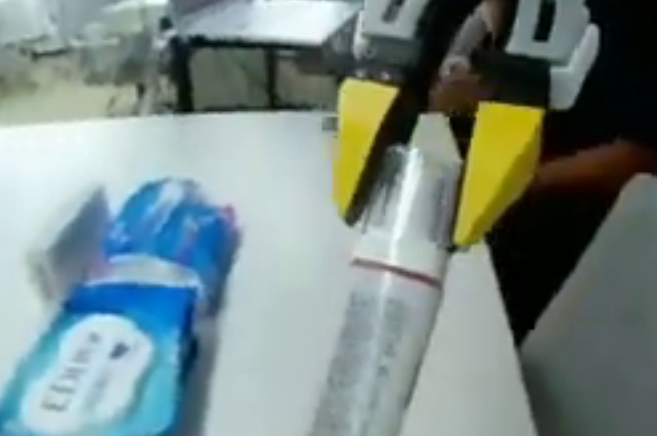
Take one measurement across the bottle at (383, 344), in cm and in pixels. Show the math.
True span ≈ 2.5 cm
Opposite edges: (340, 329), (421, 358)
Span in pixels = √((421 - 340)² + (358 - 329)²) = 86 px
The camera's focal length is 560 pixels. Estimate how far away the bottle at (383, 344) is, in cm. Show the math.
Distance from the camera = focal length · true span / span in pixels = 560 · 2.5 / 86 = 16.3 cm
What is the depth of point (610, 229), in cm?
33.3
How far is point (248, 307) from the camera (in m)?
0.437
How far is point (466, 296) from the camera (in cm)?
44.3
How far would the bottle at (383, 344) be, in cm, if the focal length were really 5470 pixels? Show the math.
Distance from the camera = focal length · true span / span in pixels = 5470 · 2.5 / 86 = 159.0 cm
